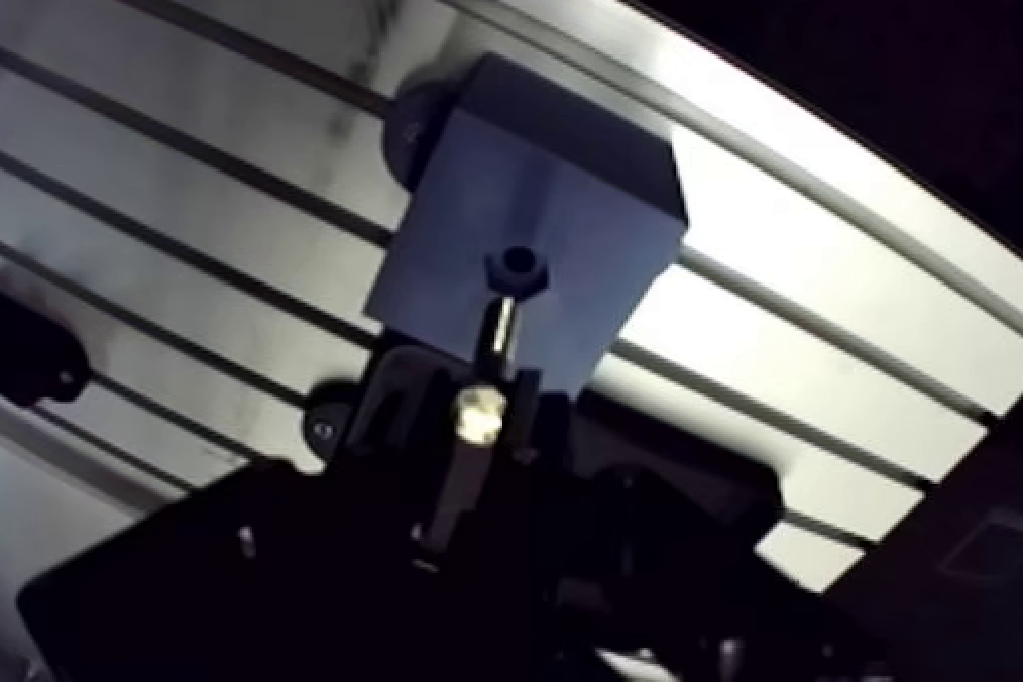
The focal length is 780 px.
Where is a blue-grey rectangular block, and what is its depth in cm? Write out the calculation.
Position in the image: (549, 180)
Opposite edges: (421, 180), (646, 289)
Size in pixels = sqrt((646 - 421)^2 + (289 - 180)^2) = 250 px
Actual size: about 7.3 cm
Depth = focal length * actual size / size in pixels = 780 * 7.3 / 250 = 22.8 cm
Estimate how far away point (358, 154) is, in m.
0.277
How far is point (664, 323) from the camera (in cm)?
32.0
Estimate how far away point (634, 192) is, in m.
0.216
